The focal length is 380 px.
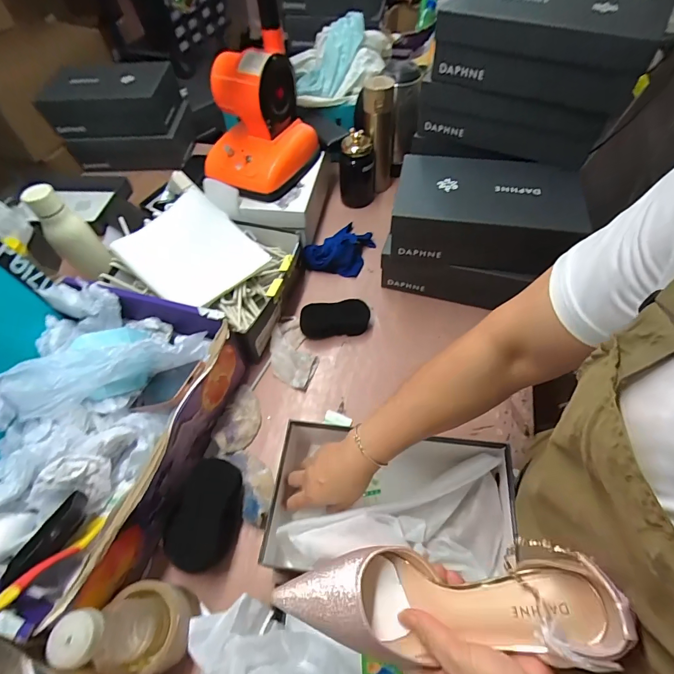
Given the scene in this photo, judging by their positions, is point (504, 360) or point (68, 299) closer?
point (504, 360)

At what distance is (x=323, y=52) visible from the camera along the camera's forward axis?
89.0cm

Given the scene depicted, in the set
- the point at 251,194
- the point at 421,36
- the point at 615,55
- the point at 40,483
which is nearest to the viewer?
the point at 40,483

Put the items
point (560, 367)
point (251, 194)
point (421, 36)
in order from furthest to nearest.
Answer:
1. point (421, 36)
2. point (251, 194)
3. point (560, 367)

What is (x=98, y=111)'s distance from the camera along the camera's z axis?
35.29 inches

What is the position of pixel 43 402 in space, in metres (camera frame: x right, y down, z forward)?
(-0.400, 0.089, 0.519)

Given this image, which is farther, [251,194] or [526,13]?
[251,194]

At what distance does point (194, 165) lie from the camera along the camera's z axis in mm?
1012

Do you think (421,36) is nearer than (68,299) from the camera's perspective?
No

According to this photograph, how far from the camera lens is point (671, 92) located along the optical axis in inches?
28.41

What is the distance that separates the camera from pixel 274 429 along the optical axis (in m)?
0.617

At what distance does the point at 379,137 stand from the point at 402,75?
0.419 feet

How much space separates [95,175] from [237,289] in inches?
25.27

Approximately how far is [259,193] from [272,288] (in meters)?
0.219

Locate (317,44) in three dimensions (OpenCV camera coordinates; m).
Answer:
(-0.048, -0.708, 0.924)

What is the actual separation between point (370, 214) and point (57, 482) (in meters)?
0.769

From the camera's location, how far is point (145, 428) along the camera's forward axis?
1.764 feet

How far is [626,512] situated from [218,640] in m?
0.378

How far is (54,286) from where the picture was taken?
592mm

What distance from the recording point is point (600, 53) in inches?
21.40

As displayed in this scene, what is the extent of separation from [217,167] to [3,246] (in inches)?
14.70

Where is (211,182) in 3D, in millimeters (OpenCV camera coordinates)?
(-242, -299, 738)

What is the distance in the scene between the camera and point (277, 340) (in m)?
0.684
